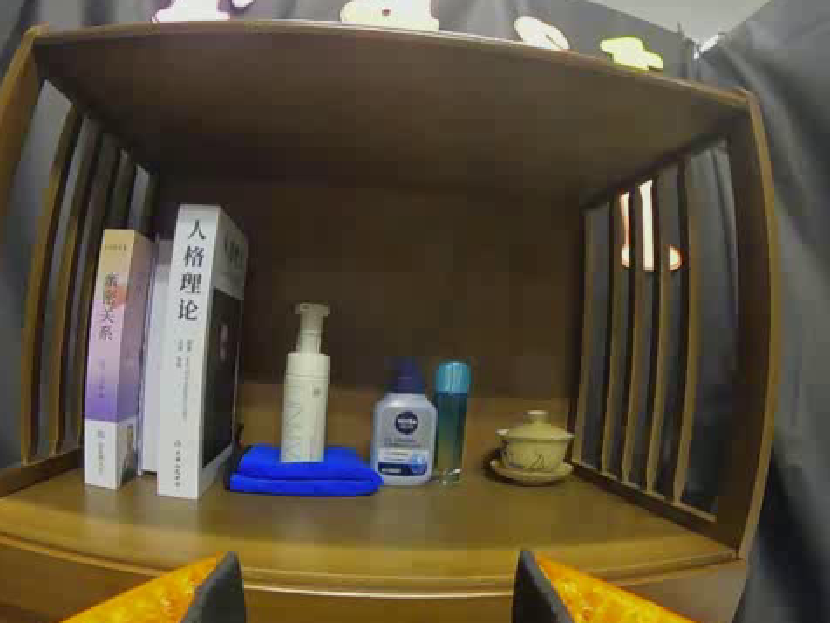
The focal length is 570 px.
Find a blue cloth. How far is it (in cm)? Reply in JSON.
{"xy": [340, 477], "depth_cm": 48.7}
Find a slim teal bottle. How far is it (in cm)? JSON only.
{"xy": [449, 386], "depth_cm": 56.2}
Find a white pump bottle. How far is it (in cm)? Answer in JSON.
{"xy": [302, 363], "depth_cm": 55.3}
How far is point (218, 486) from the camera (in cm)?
46.8
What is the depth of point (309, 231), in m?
0.655
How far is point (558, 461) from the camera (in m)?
0.567
